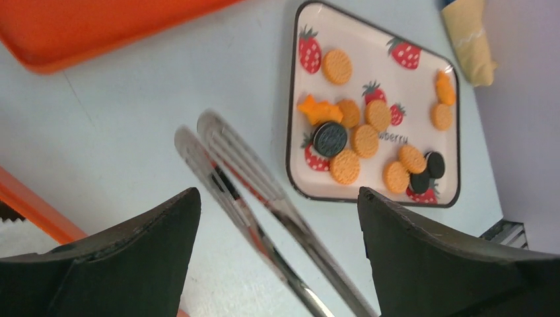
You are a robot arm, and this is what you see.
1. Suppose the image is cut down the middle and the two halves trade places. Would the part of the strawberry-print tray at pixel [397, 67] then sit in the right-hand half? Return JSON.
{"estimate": "no"}
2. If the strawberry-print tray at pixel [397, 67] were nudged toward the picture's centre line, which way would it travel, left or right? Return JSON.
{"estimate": "left"}
